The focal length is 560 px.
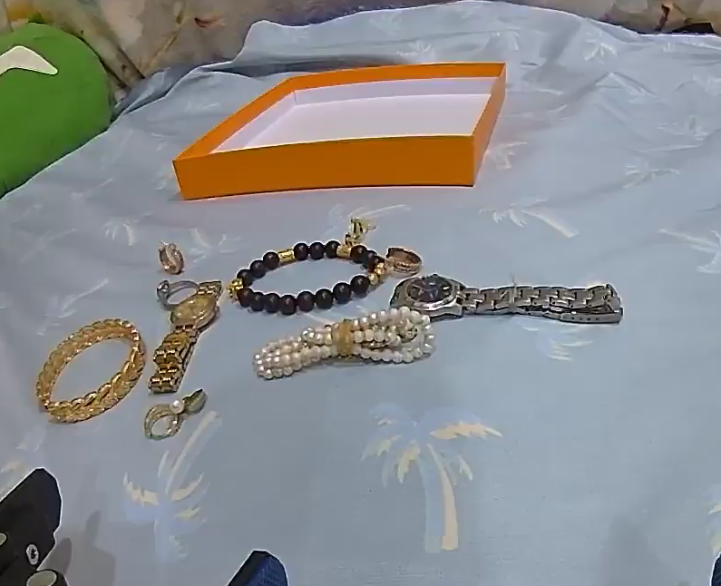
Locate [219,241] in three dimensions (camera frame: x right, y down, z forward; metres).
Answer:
(-0.082, -0.031, 0.319)

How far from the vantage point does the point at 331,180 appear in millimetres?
342

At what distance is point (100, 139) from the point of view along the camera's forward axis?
1.894 feet

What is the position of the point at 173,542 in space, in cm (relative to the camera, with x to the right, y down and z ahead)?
(-6.2, 7.2, 15.6)

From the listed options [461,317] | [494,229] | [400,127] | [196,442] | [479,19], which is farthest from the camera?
[479,19]

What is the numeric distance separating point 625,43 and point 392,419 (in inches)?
19.49

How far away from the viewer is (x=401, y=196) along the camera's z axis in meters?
0.32

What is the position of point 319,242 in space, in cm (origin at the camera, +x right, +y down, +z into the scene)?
(-2.2, -2.6, 29.4)

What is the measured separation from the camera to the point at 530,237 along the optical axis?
0.27 m

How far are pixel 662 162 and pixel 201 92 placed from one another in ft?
1.65

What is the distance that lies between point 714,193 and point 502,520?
0.836 ft

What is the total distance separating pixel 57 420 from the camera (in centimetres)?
21.7

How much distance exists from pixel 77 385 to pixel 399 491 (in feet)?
0.54

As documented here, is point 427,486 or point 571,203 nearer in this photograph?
point 427,486

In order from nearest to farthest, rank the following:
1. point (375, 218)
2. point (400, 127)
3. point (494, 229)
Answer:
1. point (494, 229)
2. point (375, 218)
3. point (400, 127)

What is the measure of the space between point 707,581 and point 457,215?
22.1 cm

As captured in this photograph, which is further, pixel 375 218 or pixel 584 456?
pixel 375 218

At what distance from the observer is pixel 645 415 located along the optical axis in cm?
16.1

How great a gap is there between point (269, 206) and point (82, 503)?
8.41 inches

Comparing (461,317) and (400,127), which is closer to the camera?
(461,317)

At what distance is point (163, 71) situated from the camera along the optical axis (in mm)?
709

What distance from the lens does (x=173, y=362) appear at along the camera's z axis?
0.22m

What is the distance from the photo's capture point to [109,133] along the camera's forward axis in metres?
0.57
